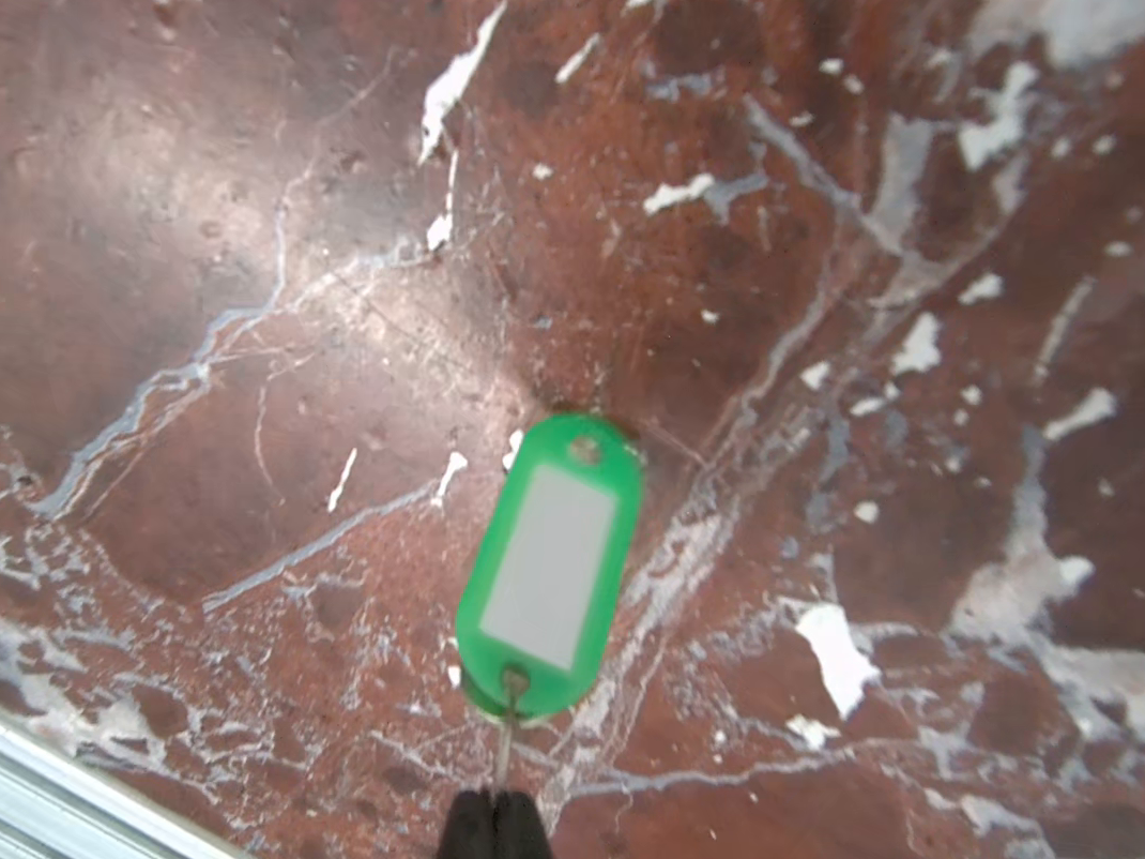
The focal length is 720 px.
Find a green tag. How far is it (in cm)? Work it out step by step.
Position in the image: (549, 562)
Opposite edges: (516, 683), (591, 416)
Span in the image = √((591 - 516)² + (683 - 416)²) = 277 px
True span ≈ 4.2 cm
Distance from the camera = focal length × true span / span in the image = 720 × 4.2 / 277 = 10.9 cm
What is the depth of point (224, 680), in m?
0.17
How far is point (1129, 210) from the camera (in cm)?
10.2
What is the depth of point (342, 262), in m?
0.12
